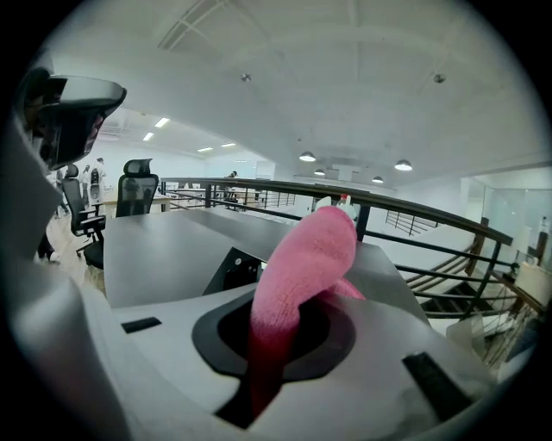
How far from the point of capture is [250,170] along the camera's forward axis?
625.9 centimetres

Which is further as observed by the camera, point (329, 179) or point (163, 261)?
point (329, 179)

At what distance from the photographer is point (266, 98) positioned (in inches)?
106.22

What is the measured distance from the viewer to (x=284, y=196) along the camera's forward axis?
23.420 feet

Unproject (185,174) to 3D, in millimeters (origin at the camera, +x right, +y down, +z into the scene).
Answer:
(-5300, -2546, 6421)

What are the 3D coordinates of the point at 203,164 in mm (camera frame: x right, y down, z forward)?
(-4685, -3426, 7213)

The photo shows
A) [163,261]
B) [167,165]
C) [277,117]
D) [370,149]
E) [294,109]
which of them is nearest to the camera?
[163,261]

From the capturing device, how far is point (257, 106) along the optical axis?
9.472 feet

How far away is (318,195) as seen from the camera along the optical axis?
2.636 feet

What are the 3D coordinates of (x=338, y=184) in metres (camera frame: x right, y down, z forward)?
(3.284, -1.809, 6.516)

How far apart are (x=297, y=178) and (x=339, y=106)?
16.827 feet

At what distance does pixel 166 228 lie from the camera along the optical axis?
468 millimetres

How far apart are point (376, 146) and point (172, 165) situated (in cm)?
951.6

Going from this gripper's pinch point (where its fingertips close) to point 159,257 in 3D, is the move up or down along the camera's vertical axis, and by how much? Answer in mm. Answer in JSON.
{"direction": "down", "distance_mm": 56}

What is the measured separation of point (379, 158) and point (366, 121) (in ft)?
7.95

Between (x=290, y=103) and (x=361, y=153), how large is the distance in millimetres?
3679

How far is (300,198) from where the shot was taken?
8.12m

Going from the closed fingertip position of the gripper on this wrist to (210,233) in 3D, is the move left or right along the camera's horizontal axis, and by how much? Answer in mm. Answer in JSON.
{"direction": "left", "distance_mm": 270}

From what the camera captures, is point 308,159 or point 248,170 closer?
point 308,159

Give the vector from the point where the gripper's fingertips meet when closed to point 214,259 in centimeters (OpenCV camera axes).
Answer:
(-16.8, 6.2, 22.5)

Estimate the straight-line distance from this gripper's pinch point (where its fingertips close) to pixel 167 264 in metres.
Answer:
0.32

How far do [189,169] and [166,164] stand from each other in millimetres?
1345

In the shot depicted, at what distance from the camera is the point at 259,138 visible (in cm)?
371.9

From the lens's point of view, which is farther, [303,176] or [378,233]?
[303,176]

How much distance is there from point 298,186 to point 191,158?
836.0 centimetres

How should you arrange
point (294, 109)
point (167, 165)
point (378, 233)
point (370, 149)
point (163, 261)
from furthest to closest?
point (167, 165) → point (370, 149) → point (294, 109) → point (378, 233) → point (163, 261)

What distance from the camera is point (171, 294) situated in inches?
7.27
